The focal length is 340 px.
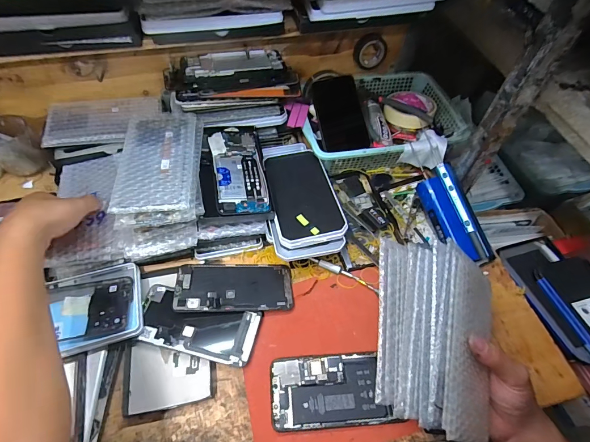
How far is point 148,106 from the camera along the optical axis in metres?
0.553

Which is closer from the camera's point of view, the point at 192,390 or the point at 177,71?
the point at 192,390

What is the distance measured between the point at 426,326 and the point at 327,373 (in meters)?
0.137

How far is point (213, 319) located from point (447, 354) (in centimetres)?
27.2

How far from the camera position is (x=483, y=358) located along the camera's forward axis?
0.321 meters

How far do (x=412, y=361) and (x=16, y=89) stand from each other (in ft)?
2.152

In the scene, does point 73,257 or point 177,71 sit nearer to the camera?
point 73,257

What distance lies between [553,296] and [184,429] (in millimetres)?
506

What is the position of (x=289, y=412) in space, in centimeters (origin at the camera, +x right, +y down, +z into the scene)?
(-0.6, 21.7, 38.1)

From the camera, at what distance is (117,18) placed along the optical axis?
40.0 centimetres

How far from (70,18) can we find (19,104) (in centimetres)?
22.7

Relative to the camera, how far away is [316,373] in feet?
1.320

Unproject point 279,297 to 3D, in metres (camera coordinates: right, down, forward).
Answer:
(-0.020, 0.102, 0.451)

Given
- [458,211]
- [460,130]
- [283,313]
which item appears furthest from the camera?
[460,130]

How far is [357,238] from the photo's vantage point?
0.516 m

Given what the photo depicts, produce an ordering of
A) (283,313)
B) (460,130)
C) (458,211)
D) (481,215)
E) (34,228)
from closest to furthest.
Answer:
(34,228), (283,313), (458,211), (460,130), (481,215)

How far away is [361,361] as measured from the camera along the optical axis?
41.1 cm

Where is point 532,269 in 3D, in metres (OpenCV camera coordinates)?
(0.348, 0.071, 0.493)

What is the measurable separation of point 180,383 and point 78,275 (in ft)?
0.666

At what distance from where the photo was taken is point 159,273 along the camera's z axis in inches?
18.90

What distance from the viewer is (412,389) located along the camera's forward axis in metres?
0.323

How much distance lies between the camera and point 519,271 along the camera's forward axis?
0.497 m
